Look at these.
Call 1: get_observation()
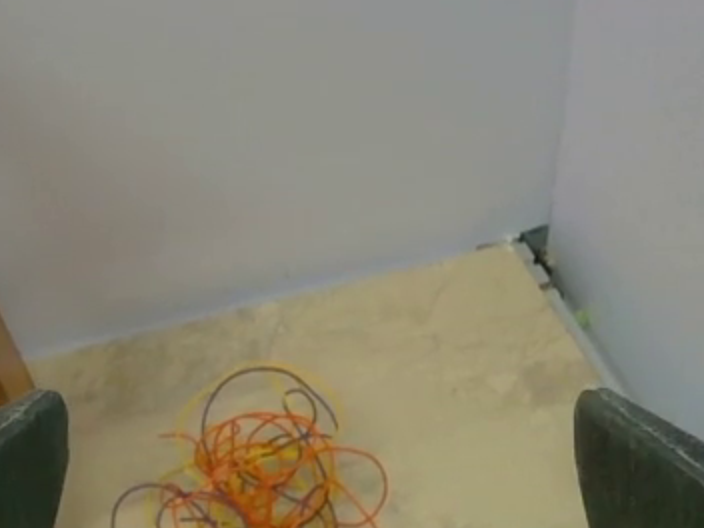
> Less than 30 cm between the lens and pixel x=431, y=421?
no
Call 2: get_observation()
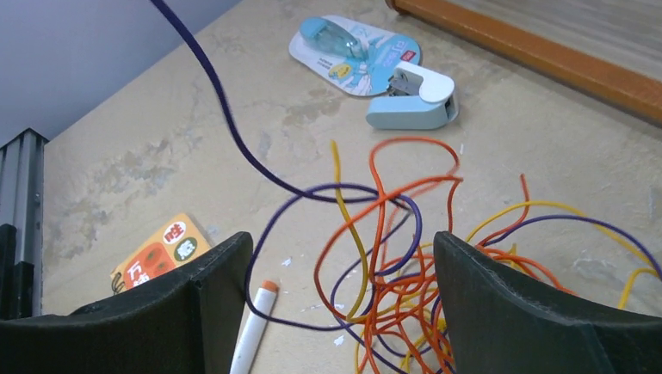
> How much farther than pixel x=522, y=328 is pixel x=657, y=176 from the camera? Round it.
13 cm
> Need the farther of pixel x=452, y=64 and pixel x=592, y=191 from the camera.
pixel x=452, y=64
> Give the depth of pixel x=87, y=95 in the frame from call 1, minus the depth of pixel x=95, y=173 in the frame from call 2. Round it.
10 cm
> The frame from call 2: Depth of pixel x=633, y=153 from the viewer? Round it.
22 cm
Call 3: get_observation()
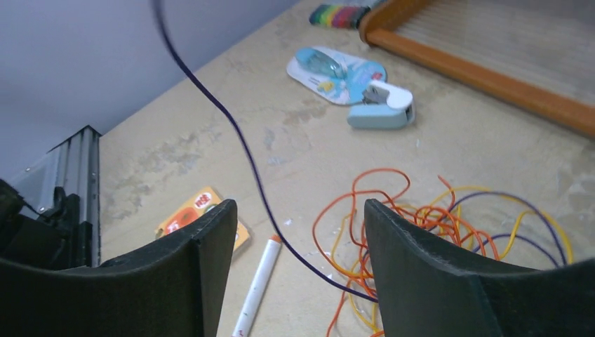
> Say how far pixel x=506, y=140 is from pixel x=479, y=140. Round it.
2 cm
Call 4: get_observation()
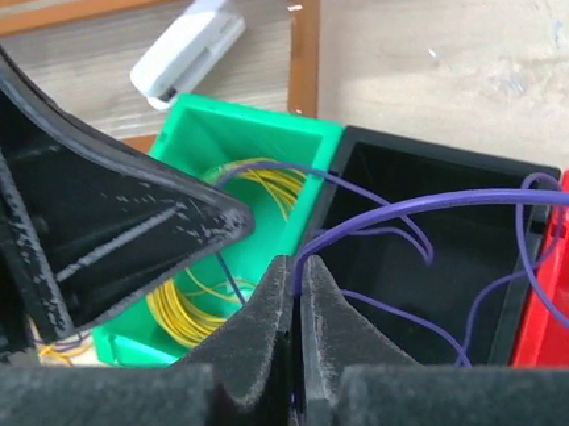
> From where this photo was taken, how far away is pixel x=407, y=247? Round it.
37 cm
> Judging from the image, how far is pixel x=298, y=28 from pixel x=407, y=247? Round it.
18 cm
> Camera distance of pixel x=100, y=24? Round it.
55 cm
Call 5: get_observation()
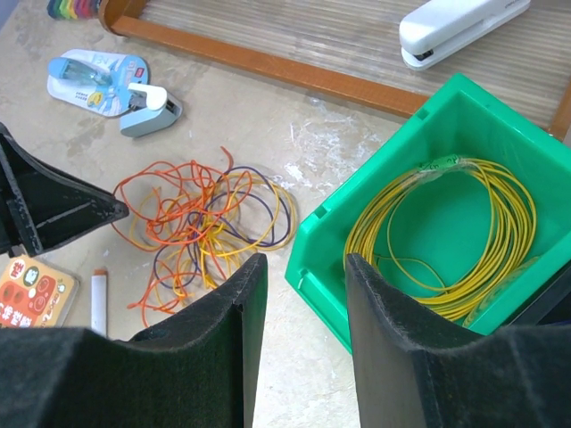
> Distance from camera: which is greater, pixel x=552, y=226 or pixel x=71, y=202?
pixel x=71, y=202
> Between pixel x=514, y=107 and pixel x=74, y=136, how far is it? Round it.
47 cm
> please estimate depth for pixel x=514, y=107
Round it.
29 cm
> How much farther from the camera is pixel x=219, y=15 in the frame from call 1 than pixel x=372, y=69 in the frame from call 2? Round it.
19 cm
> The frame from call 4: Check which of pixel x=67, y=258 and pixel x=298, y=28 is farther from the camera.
pixel x=298, y=28
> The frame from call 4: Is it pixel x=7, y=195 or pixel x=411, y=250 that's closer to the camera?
pixel x=7, y=195
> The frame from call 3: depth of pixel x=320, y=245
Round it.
28 cm
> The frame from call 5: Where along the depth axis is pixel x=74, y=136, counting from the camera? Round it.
48 cm
